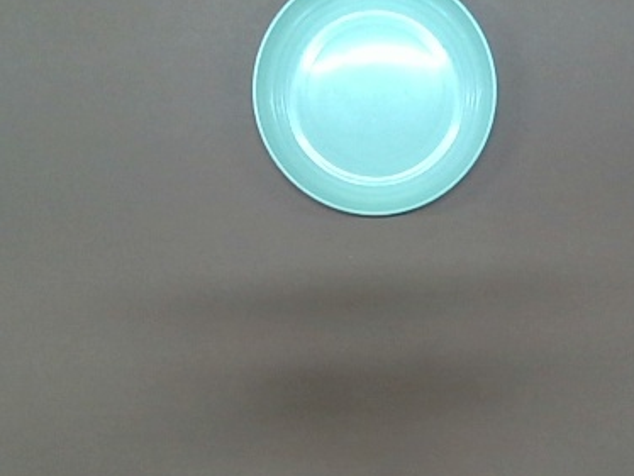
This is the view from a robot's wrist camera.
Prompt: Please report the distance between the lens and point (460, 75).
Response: 54 cm

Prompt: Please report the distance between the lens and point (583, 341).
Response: 57 cm

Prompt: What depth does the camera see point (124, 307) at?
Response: 60 cm

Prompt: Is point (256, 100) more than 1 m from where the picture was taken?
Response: no

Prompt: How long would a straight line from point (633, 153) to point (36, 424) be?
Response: 59 cm

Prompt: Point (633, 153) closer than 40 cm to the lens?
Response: no

